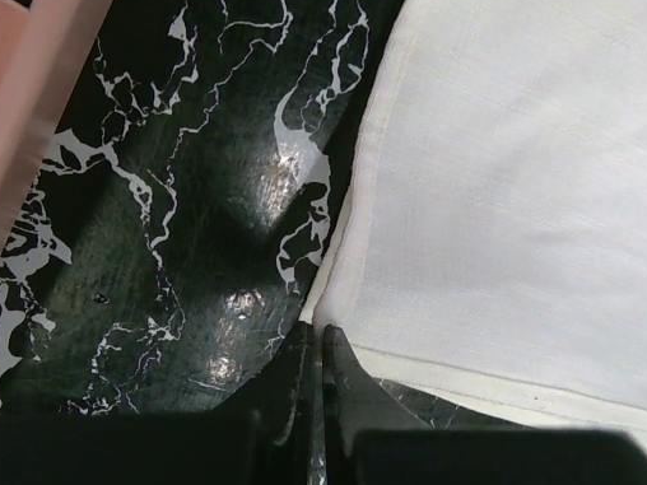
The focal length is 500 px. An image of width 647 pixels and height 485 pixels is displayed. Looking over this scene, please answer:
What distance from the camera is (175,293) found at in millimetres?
177

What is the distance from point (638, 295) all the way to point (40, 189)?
25.9 cm

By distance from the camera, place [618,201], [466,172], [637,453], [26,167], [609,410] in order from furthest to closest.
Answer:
[609,410], [618,201], [466,172], [26,167], [637,453]

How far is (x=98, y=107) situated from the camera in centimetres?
15.6

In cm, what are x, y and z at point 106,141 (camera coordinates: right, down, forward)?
(-6.8, -3.2, 15.9)

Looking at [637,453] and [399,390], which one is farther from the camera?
[399,390]

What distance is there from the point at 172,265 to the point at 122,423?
14.6cm

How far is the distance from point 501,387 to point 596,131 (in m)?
0.121

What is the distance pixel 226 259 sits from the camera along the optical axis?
0.179 m

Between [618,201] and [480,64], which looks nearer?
[480,64]

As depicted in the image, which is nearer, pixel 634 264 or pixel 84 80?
pixel 84 80

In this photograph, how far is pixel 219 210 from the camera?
0.570ft

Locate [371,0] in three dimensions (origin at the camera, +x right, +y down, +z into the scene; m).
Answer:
(0.016, -0.080, 0.169)

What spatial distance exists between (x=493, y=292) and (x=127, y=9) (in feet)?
0.568

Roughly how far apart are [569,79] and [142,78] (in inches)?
6.42

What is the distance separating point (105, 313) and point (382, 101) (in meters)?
0.124

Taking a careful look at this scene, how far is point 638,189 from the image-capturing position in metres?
0.222

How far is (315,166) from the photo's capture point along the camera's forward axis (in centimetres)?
17.9

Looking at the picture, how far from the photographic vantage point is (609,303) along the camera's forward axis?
234mm

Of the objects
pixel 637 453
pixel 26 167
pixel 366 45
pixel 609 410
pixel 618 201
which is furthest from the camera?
pixel 609 410

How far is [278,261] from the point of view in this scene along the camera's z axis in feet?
0.605

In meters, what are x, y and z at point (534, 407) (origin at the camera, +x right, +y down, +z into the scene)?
(0.103, 0.081, 0.236)

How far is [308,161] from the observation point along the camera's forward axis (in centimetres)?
17.8
